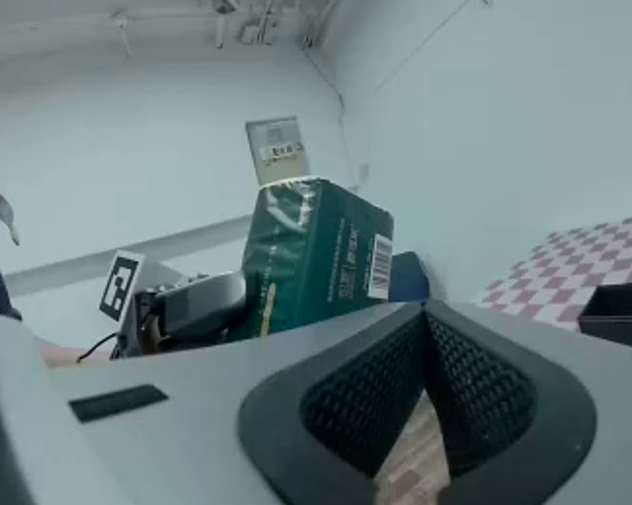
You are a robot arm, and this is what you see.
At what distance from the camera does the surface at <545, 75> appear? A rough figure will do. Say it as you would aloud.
Eighty-seven centimetres.

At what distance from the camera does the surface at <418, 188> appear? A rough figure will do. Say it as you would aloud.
Two hundred three centimetres.

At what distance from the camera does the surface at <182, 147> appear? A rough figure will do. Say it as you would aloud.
Two hundred thirty-five centimetres.

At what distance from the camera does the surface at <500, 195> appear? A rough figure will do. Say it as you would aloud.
One hundred thirty-nine centimetres.

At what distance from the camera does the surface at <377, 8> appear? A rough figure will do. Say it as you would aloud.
One hundred seventy-three centimetres.

